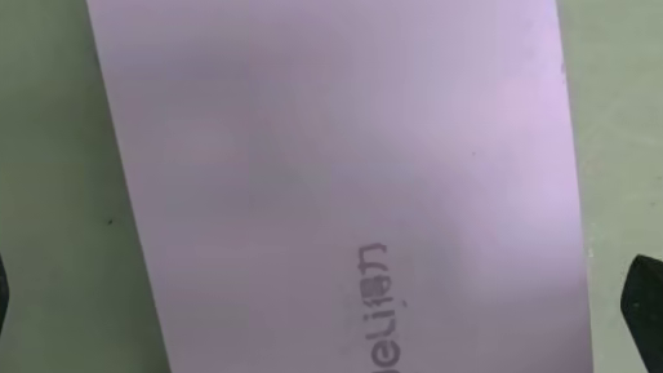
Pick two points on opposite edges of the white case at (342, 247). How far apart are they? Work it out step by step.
Physical span ~ 6.0 cm
Edges: (150, 283), (579, 205)
Apparent span = sqrt((579 - 150)**2 + (283 - 205)**2) = 436 px
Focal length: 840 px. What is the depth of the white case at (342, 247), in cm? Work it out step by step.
Depth = focal length * physical span / apparent span = 840 * 6.0 / 436 = 11.6 cm
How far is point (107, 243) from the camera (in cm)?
14.4
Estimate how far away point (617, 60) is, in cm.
13.8
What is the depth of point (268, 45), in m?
0.109
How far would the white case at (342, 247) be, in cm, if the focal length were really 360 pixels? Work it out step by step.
Depth = focal length * physical span / apparent span = 360 * 6.0 / 436 = 5.0 cm
